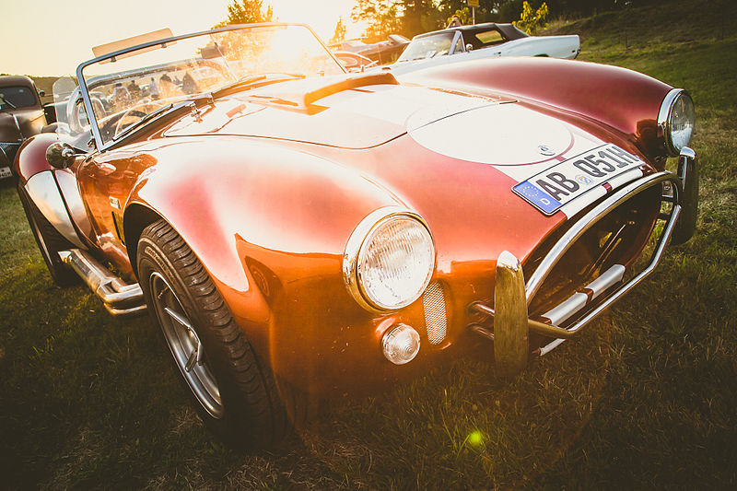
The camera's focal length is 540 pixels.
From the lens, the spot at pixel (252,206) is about 1.45 meters away.
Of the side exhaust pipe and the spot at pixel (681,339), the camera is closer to the spot at pixel (681,339).
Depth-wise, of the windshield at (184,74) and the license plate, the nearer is the license plate.
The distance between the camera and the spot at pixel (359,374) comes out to 1.45 meters.
